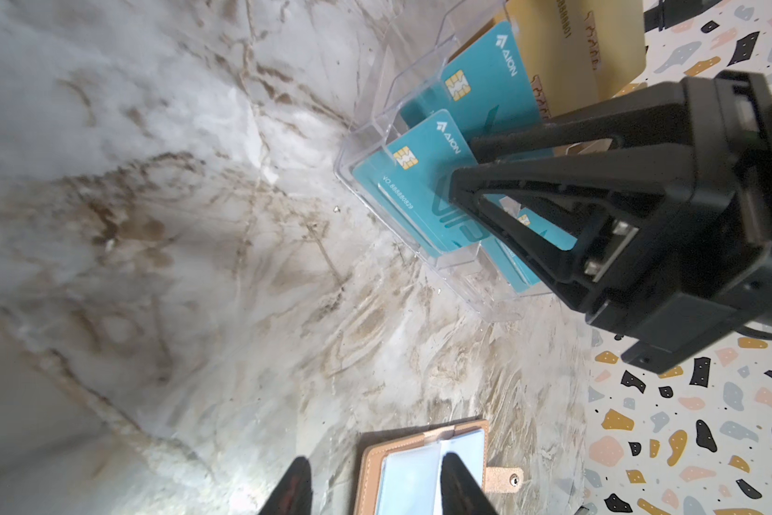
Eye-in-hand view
<question>How far to the left or right of where the gripper is pointing is the chip-bearing teal card at [483, 90] (inches)? Format: JSON Use signs: + is right.</question>
<answer>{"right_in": 2.1}</answer>
<question>Which one, up or down in the camera frame, makes the tool point straight at the chip-bearing teal card at [483, 90]? Format: JSON</question>
<answer>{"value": "up"}</answer>
<question>Give the along-axis distance from the fingertip plane to the chip-bearing teal card at [483, 90]. (in inches) Format: JSON</question>
<answer>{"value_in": 4.3}</answer>
